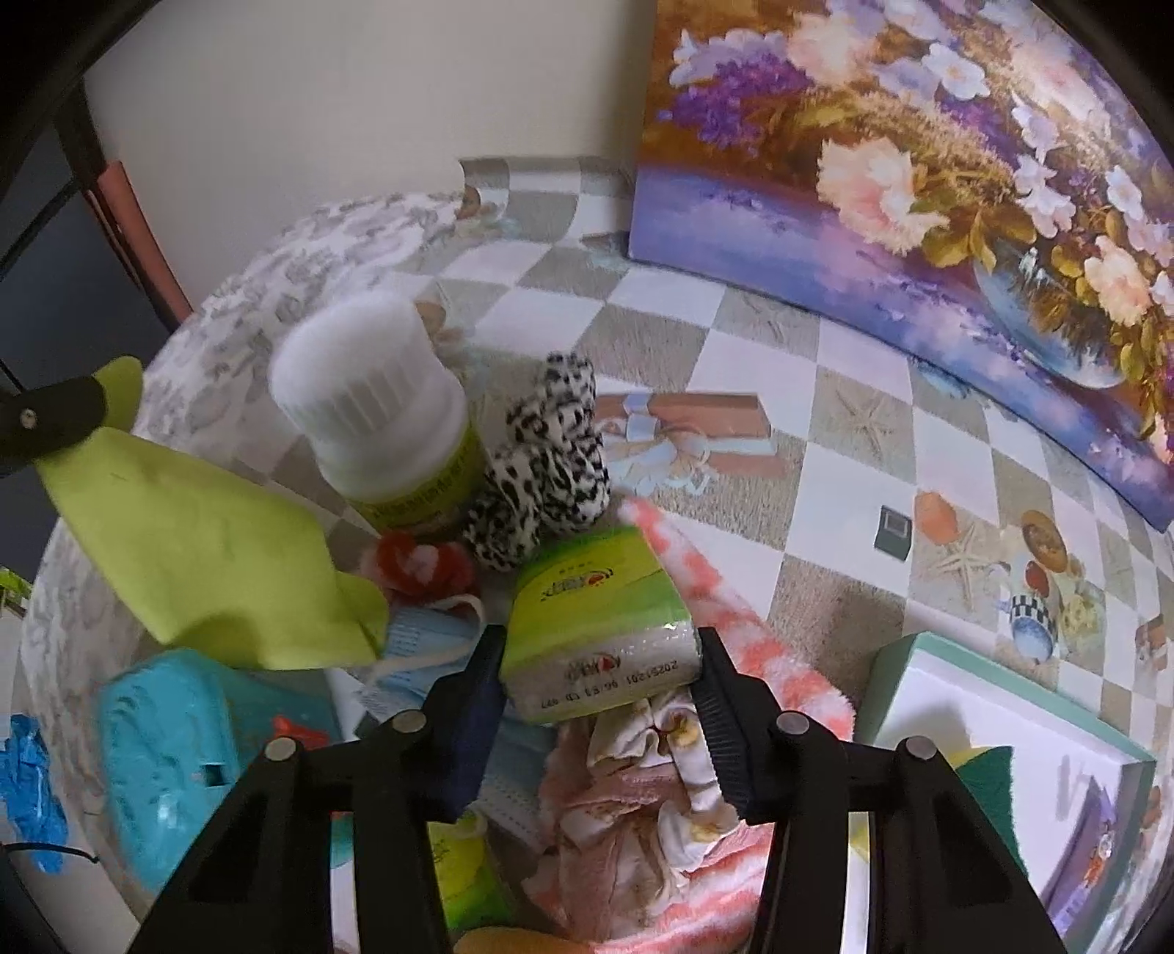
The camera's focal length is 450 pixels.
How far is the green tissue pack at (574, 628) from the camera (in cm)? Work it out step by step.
Physical size ≈ 4.6 cm
Endpoints: (504, 651), (679, 595)
Size in pixels = √((679 - 504)² + (651 - 595)²) = 184 px
Distance = focal length · physical size / size in pixels = 450 · 4.6 / 184 = 11.2 cm
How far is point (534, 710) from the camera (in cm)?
10.6
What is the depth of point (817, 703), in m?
0.118
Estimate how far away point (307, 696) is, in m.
0.146
